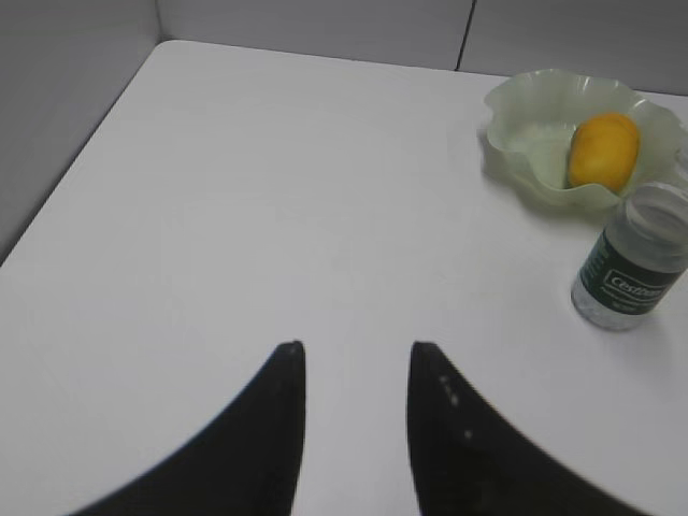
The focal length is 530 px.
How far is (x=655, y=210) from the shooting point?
0.354m

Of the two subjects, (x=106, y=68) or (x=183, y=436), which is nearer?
(x=183, y=436)

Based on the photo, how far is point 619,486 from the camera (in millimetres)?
344

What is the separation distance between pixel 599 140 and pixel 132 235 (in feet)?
1.470

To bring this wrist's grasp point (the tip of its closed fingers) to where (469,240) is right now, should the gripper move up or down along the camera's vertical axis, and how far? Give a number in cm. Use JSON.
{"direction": "up", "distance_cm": 3.4}

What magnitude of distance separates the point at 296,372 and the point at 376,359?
0.299m

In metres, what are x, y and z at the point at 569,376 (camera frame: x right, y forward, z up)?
(0.167, 0.395, -0.102)

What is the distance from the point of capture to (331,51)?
2.253 feet

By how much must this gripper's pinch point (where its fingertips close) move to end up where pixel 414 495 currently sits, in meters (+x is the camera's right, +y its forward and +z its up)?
(0.041, 0.210, -0.123)

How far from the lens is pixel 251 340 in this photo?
39.6 centimetres

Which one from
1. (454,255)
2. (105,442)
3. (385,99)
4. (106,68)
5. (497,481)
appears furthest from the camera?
(385,99)

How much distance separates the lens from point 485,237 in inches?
19.20

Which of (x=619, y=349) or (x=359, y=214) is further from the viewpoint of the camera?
(x=359, y=214)

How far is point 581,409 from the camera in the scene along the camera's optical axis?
37.8 cm

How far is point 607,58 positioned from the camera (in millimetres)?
667

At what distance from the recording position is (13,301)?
15.98 inches

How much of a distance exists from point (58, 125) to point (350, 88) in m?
0.321

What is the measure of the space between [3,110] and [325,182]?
273mm

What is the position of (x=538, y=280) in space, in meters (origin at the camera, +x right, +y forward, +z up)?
(0.167, 0.457, -0.035)

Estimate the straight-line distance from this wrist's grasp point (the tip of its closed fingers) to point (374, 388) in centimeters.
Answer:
26.8

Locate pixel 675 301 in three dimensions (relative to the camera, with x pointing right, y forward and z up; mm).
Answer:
(280, 452, -53)

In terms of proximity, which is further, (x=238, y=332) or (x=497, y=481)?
(x=238, y=332)

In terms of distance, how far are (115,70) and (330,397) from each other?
0.437m

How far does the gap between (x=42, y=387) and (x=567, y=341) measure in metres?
0.383

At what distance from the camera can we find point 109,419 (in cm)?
35.0

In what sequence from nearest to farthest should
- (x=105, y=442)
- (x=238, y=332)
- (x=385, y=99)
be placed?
1. (x=105, y=442)
2. (x=238, y=332)
3. (x=385, y=99)

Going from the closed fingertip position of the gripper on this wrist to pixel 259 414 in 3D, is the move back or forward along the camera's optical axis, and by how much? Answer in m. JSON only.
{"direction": "back", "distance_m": 0.034}
